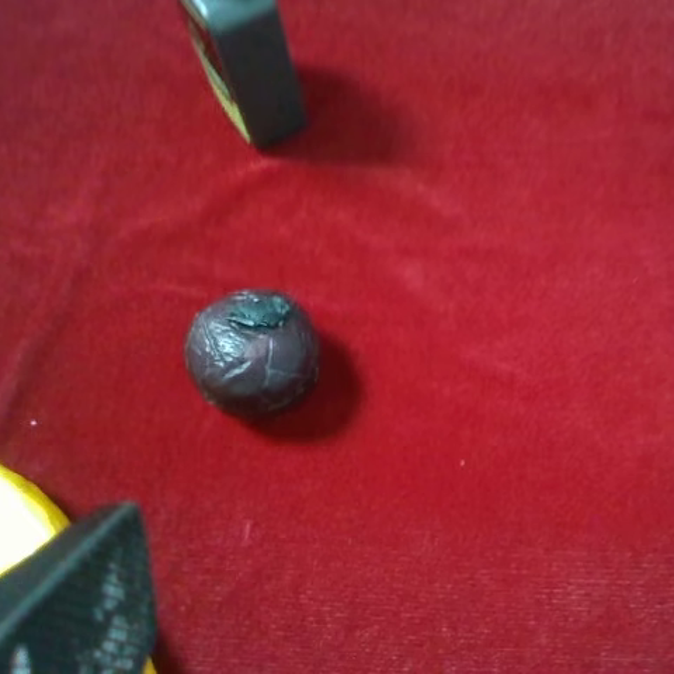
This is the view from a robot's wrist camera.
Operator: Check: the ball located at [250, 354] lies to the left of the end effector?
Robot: yes
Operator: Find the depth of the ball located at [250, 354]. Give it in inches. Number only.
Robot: 14.2
